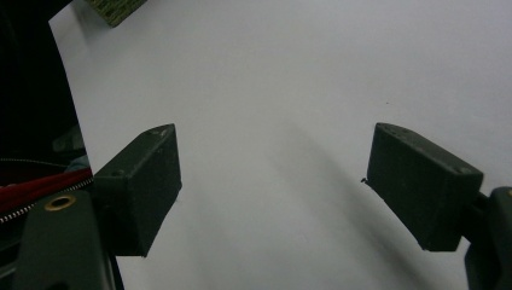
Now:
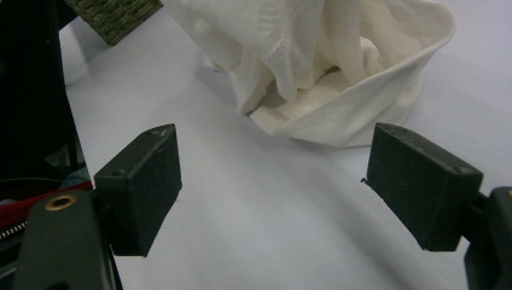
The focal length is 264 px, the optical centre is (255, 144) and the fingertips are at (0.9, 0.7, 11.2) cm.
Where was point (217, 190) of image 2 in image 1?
[221, 186]
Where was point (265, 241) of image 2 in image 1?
[270, 240]
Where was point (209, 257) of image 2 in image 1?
[212, 257]
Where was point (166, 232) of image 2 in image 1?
[166, 231]
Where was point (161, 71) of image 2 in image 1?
[163, 56]
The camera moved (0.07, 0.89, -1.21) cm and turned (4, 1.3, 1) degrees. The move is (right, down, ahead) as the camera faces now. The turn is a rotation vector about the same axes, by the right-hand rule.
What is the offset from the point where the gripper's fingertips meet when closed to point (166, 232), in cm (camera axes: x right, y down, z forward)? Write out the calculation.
Same point in image 1: (166, 231)
Lens distortion: small
Without the rotation = (166, 231) rotated by (-4, -1.3, -1) degrees = (159, 254)
Shift in y = 254 - 232 = 22 px
Pixels from centre = 254 - 144 = 110 px
Depth = (focal length * move down - pixels from centre * move ahead) / shift = (264 * 0.89 - 110 * (-1.21)) / 22 = (234.96 - (-133.1)) / 22 = 368.06 / 22 = 16.7 cm
Right of the camera = (x - centre x) * depth / focal length = (166 - 255) * 16.7 / 264 = -5.6 cm
Down from the camera = (y - centre y) * depth / focal length = (232 - 144) * 16.7 / 264 = 5.6 cm
Offset = (right, down, depth) - fingertips = (-5.6, 5.6, 16.7) - (0.9, 0.7, 11.2) = (-6.5, 4.9, 5.5) cm
Is that point where the fingertips would close? no
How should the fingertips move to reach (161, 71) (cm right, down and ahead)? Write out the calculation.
Same point in image 1: (163, 56)
Lens distortion: small
Without the rotation = (163, 56) rotated by (-4, -1.3, -1) degrees = (157, 77)
Shift in y = 77 - 71 = 6 px, too small to triangulate
Estimated depth ~ 28.0 cm
Right of the camera = (x - centre x) * depth / focal length = (161 - 255) * 28.0 / 264 = -10.0 cm
Down from the camera = (y - centre y) * depth / focal length = (71 - 144) * 28.0 / 264 = -7.7 cm
Offset = (right, down, depth) - fingertips = (-10.0, -7.7, 28.0) - (0.9, 0.7, 11.2) = (-10.9, -8.4, 16.8) cm
Is that point where the fingertips would close? no
